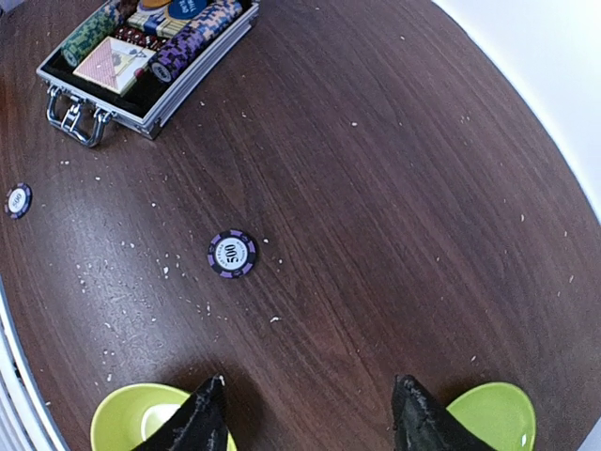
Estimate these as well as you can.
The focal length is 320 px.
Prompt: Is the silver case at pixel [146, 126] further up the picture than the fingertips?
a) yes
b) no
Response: a)

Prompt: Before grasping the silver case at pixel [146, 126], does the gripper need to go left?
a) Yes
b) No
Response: a)

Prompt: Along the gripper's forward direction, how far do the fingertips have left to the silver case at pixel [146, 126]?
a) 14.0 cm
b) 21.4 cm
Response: b)

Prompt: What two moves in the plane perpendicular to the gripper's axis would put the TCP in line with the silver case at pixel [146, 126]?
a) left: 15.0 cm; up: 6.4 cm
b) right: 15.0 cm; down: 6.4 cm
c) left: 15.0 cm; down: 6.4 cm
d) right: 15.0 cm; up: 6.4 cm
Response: a)

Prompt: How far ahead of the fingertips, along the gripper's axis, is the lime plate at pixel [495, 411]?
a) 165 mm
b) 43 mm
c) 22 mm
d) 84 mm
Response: d)

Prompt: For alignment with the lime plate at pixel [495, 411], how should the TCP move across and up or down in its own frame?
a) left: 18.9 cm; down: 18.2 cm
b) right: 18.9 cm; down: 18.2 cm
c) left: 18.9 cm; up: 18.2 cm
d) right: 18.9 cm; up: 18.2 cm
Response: b)

